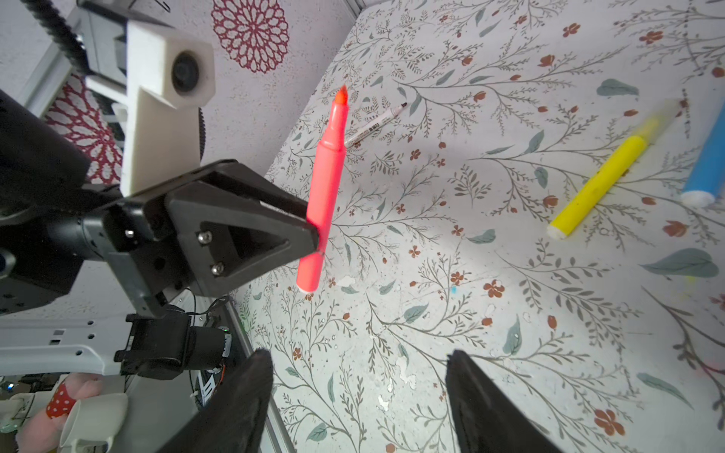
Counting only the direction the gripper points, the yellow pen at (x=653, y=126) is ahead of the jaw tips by 15.2 centimetres.
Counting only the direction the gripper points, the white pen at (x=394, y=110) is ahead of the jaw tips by 37.6 centimetres.
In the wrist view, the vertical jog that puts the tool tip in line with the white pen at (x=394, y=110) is 5.1 centimetres up.
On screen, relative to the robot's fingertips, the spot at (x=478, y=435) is lower.
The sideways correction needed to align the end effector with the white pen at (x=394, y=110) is 5.9 centimetres right.
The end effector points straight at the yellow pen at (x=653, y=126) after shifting 24.2 centimetres right and 5.8 centimetres up.
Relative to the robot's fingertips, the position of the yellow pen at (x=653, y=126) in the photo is higher.
